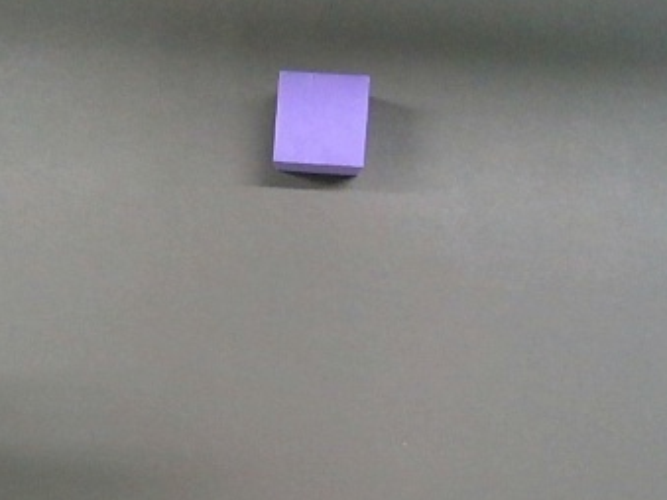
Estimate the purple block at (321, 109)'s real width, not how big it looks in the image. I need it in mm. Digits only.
61
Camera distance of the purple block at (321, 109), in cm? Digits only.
51
